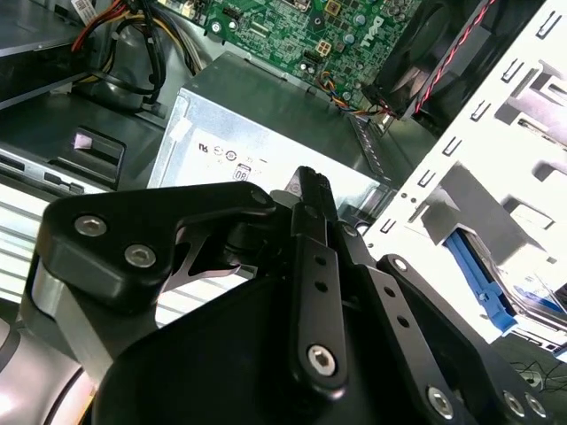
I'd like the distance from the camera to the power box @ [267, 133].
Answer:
Approximately 20.4 cm.
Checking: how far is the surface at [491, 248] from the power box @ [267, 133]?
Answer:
Approximately 21.3 cm.
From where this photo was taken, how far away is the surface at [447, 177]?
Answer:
Approximately 38.5 cm.
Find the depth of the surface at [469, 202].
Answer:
Approximately 34.2 cm.
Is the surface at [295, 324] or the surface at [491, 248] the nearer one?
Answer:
The surface at [295, 324].
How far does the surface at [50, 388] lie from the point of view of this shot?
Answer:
Approximately 37.6 cm.
